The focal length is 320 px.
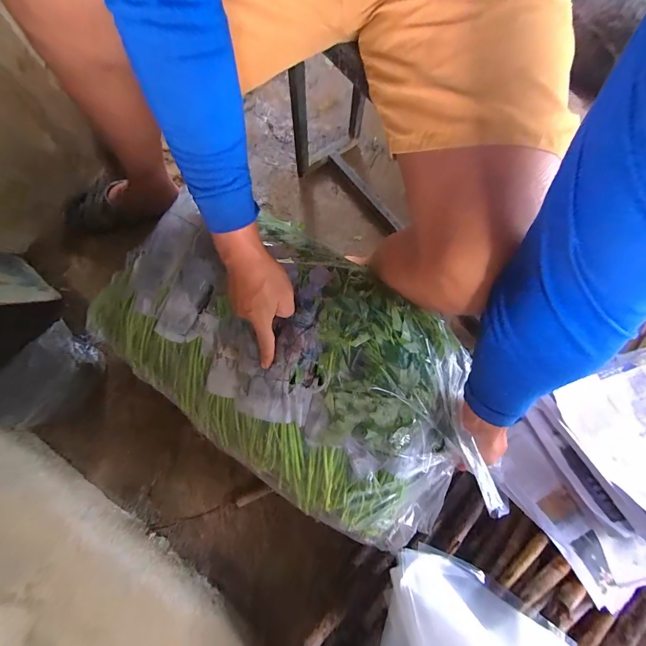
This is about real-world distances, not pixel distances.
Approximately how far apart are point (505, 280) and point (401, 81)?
0.775ft

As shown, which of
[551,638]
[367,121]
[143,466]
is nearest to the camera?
[551,638]

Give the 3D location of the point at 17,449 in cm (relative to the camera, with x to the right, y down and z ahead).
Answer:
(-60.1, 24.9, 63.5)

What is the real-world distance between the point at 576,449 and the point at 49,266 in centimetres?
119.6

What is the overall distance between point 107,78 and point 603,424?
1013 millimetres

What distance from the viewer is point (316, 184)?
0.882m

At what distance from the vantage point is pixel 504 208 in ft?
0.931

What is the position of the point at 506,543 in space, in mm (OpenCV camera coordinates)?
(318, 382, 560)

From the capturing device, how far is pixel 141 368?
0.570 m

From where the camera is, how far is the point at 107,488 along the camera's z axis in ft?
2.256

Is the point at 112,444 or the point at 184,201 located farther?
the point at 112,444

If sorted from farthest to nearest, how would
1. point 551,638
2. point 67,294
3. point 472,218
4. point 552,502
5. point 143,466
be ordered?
point 67,294 → point 143,466 → point 552,502 → point 551,638 → point 472,218

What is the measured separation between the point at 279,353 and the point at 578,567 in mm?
565

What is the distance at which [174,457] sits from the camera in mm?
709

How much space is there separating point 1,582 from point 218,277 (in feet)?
1.521

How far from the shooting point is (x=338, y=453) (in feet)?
1.619

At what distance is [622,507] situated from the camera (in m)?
0.512

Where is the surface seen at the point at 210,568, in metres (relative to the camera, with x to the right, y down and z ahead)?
(-0.224, 0.489, 0.644)

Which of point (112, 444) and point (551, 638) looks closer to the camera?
point (551, 638)

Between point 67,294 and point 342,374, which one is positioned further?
point 67,294

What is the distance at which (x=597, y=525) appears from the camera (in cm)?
51.8

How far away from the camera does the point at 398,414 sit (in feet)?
1.505

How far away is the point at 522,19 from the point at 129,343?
0.658 meters
